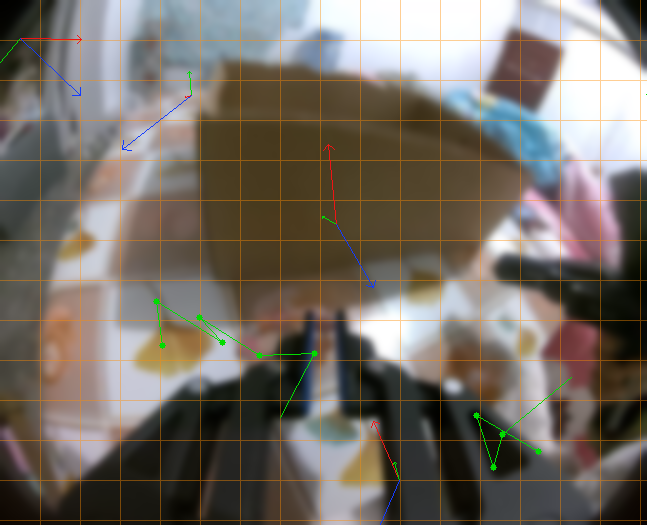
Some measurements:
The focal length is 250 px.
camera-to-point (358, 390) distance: 2.8 in
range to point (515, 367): 6.5 in
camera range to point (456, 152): 4.8 in
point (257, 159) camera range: 3.8 in
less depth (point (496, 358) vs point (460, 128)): point (496, 358)
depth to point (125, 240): 6.0 in
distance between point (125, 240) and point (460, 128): 15.5 in
